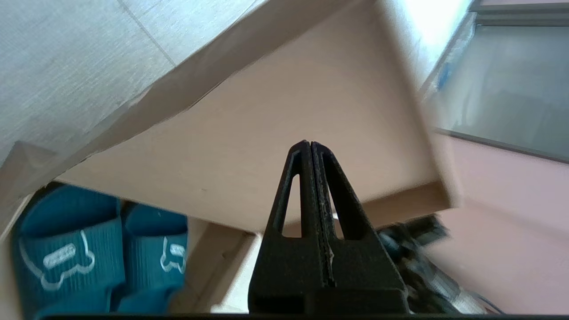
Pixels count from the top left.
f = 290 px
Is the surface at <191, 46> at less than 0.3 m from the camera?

no

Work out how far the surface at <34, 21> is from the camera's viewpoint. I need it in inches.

roughly 11.2 in

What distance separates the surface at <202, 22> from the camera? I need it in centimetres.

roughly 46.5 cm

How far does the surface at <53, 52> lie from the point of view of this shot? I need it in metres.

roughly 0.299 m

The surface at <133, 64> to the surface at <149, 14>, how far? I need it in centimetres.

roughly 7.9 cm

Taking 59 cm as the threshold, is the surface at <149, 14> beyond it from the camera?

no

